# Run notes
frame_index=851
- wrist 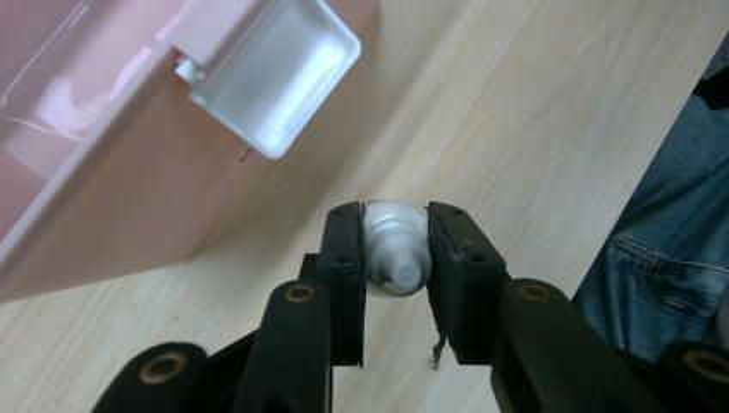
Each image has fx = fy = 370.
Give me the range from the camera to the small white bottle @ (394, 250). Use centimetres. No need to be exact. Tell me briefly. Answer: It's about 8 centimeters away.
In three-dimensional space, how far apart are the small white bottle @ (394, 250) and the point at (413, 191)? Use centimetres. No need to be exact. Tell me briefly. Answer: About 14 centimeters, straight-line.
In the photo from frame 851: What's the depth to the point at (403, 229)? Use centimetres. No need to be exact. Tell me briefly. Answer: 9 centimeters or so.
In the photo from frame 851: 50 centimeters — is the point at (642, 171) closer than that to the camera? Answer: yes
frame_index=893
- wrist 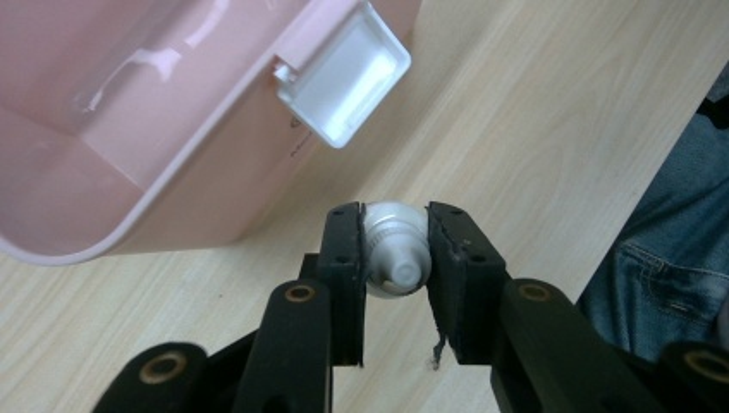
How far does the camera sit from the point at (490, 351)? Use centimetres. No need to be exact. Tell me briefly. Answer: About 7 centimeters from the camera.
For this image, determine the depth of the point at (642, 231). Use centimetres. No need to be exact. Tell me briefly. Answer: The camera is 29 centimeters from the point at (642, 231).
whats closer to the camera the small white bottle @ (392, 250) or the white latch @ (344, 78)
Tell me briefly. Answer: Should be the small white bottle.
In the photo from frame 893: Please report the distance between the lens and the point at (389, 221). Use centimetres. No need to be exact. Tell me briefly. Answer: The depth is 9 centimeters.
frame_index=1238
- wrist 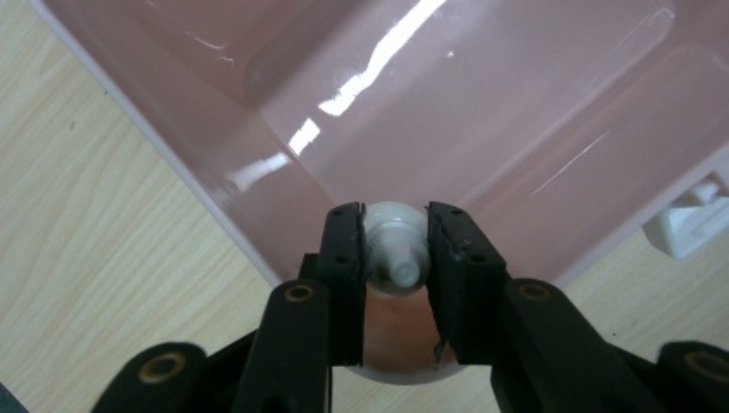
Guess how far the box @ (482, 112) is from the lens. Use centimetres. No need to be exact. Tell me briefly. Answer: Maybe 21 centimeters.
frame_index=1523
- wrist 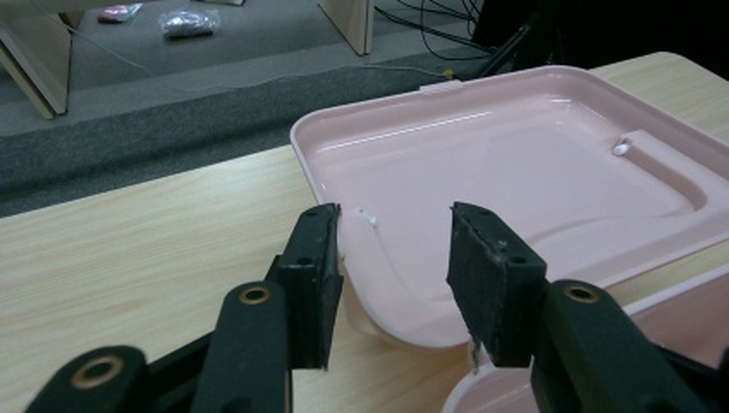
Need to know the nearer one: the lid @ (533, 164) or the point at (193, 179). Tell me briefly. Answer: The lid @ (533, 164), by the look of it.
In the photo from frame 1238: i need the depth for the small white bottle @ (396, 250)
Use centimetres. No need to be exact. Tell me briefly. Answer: Roughly 9 centimeters.
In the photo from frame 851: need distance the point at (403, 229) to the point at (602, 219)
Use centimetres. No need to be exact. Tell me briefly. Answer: The distance is about 18 centimeters.
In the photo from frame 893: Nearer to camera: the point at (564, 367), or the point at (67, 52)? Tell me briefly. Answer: Should be the point at (564, 367).
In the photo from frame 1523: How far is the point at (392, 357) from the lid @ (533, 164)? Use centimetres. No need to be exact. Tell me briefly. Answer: Straight line: 15 centimeters.
